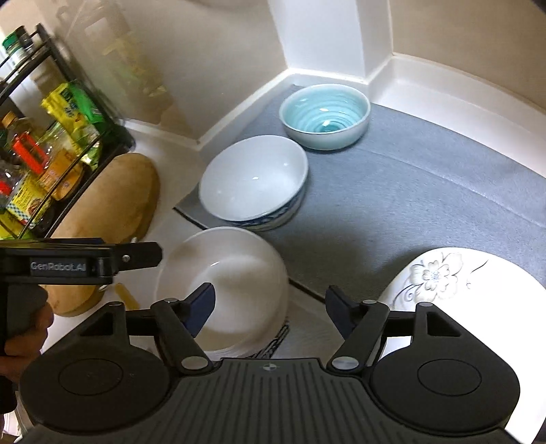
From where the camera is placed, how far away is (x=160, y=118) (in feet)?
1.147

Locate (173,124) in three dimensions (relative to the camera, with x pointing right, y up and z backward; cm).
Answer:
(-14.2, 15.5, -33.9)

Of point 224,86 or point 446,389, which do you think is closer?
point 446,389

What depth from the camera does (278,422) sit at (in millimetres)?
38

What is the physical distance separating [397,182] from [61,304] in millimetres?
529

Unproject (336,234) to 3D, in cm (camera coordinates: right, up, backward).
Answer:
(7.0, -0.6, -25.8)

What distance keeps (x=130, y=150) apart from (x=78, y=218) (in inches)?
7.51

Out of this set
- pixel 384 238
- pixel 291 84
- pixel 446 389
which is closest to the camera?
pixel 446 389

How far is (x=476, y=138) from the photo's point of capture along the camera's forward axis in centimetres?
26.9

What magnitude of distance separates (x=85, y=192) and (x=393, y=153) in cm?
58.4

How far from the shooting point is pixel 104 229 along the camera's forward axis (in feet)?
1.186

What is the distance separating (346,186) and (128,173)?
386 millimetres

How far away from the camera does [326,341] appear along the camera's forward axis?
8.14 inches

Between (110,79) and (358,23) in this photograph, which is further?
(110,79)

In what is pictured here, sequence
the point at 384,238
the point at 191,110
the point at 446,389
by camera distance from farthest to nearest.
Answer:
the point at 191,110 → the point at 384,238 → the point at 446,389

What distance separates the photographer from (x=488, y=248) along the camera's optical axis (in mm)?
194

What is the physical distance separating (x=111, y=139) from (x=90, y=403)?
587 millimetres

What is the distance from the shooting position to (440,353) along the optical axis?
0.053 m

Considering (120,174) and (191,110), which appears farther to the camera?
(120,174)

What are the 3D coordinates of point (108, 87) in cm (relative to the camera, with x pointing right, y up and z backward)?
(-31.6, 27.8, -37.2)

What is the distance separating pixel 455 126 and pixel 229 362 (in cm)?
42.5

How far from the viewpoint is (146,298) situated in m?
0.282

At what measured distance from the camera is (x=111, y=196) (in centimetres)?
40.4
